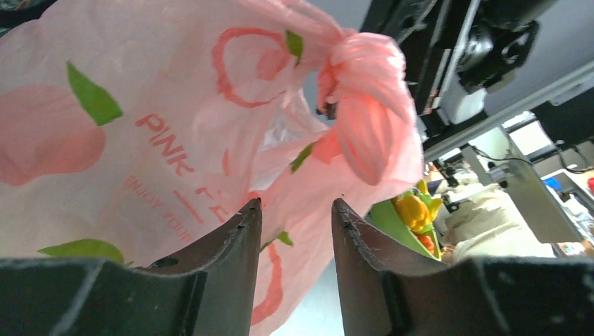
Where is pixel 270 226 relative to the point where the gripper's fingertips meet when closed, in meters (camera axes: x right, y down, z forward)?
(-0.015, 0.014, 0.023)

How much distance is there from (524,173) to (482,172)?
3.88 inches

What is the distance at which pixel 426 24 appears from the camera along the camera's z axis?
0.690 ft

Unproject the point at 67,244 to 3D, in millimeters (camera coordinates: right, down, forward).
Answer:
(-154, 51, 198)

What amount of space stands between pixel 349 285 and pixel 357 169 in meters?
0.069

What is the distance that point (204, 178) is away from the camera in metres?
0.222

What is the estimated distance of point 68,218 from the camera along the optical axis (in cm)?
19.6

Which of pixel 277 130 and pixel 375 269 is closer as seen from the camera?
pixel 375 269

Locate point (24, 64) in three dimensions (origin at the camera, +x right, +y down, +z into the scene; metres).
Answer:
(-0.129, -0.049, 0.140)

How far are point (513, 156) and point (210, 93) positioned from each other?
0.907m

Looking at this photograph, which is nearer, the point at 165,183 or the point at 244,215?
the point at 244,215

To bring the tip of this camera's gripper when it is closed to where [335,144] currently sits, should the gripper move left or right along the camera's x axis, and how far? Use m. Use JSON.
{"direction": "right", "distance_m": 0.021}

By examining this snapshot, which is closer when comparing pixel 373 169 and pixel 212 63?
pixel 373 169

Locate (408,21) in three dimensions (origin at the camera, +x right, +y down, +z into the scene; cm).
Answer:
(7.4, -9.9, 20.2)

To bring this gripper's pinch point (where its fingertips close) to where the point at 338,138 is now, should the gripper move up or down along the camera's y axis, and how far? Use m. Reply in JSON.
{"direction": "up", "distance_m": 0.035}

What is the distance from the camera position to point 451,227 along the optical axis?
134.2 cm

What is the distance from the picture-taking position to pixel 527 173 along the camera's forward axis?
31.61 inches

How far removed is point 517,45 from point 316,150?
259mm

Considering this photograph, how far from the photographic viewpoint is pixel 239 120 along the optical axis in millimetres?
189

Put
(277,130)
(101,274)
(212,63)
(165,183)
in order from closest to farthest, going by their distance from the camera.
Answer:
(101,274) → (212,63) → (277,130) → (165,183)

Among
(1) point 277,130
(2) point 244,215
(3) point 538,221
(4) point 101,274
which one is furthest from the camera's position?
(3) point 538,221

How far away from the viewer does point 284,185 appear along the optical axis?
0.176 metres

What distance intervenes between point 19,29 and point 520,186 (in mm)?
1029

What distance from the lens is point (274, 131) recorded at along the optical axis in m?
0.192

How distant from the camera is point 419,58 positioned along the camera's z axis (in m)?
0.219

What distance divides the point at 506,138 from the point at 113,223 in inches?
37.17

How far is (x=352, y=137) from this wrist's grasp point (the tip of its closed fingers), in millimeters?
45
